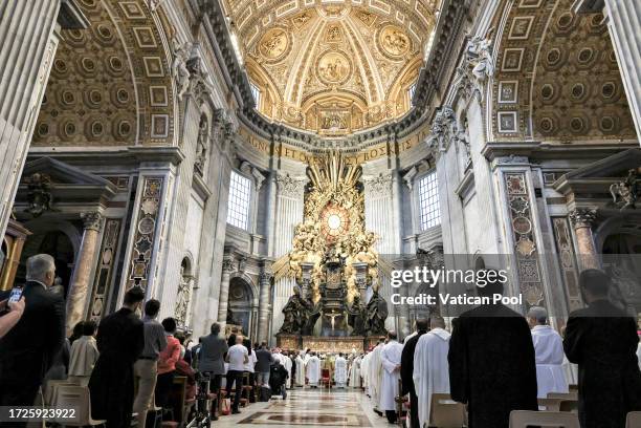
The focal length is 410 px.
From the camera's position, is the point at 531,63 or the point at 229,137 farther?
the point at 229,137

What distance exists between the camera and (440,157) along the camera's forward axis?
46.9 ft

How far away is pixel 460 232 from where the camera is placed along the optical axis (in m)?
12.3

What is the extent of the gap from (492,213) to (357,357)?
7.58 m

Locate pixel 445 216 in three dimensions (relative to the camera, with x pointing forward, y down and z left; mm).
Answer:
(13727, 89, -4241)

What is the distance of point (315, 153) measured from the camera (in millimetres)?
21016

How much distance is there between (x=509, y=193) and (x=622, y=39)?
16.2 feet

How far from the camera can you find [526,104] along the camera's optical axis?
9.51 m

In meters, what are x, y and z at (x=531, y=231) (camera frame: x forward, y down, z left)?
(8.53, 0.36, -4.44)

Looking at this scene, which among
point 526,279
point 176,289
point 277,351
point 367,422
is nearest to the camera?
point 367,422

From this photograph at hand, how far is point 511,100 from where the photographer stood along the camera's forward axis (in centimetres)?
946

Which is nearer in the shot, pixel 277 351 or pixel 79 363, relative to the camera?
pixel 79 363

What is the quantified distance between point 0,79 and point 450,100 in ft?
37.3

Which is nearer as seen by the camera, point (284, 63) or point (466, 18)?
point (466, 18)

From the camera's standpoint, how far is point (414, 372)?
13.5 feet

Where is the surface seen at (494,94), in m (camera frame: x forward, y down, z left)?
(9.50, -2.79, -4.09)

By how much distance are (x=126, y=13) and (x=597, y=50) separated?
1052 centimetres

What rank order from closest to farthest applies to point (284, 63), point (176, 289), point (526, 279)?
point (526, 279) < point (176, 289) < point (284, 63)

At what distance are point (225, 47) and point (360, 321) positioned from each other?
11364 mm

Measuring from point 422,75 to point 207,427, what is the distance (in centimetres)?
1358

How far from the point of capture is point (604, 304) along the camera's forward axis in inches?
94.2

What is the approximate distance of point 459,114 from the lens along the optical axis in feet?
39.9

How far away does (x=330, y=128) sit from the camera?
72.0 ft
